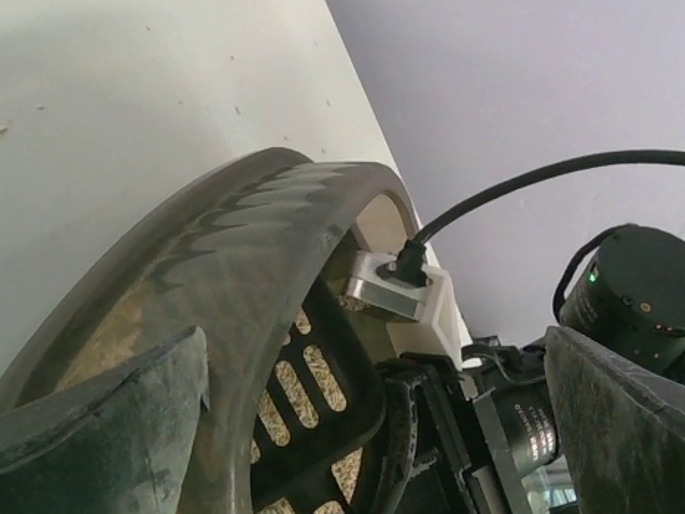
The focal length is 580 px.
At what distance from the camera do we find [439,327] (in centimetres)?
26.1

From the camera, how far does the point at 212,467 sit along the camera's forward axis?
14.3 cm

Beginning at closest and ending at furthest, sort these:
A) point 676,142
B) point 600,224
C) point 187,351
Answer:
point 187,351
point 676,142
point 600,224

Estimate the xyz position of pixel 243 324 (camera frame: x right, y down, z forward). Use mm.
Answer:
(-28, 19, 164)

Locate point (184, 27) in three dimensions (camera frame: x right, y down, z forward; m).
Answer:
(-0.096, -0.141, 0.360)

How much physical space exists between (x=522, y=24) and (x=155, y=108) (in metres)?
0.442

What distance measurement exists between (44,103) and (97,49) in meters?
0.051

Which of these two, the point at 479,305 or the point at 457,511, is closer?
the point at 457,511

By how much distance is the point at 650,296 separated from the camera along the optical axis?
8.94 inches

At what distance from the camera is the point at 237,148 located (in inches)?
14.95

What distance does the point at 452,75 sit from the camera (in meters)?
0.654

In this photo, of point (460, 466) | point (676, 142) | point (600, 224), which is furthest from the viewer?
point (600, 224)

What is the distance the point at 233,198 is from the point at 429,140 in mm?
515

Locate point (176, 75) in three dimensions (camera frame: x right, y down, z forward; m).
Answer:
(-0.096, -0.105, 0.342)

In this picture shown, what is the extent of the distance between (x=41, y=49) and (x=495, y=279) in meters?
0.636

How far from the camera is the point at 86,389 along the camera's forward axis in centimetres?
10.6

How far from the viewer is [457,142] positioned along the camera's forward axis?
69.4cm

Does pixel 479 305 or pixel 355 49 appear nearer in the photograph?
pixel 355 49

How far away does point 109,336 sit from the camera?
0.543ft

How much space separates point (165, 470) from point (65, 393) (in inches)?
1.20

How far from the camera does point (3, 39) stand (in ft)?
0.818

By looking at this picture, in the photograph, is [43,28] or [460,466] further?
[43,28]

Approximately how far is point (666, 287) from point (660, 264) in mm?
13
